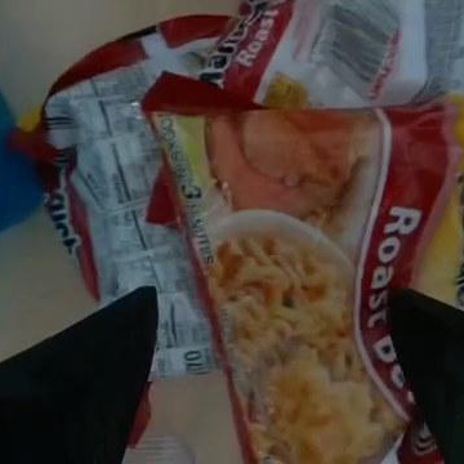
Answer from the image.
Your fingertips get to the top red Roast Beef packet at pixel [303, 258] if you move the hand 0.6 cm right, 1.3 cm up and 0.2 cm forward.
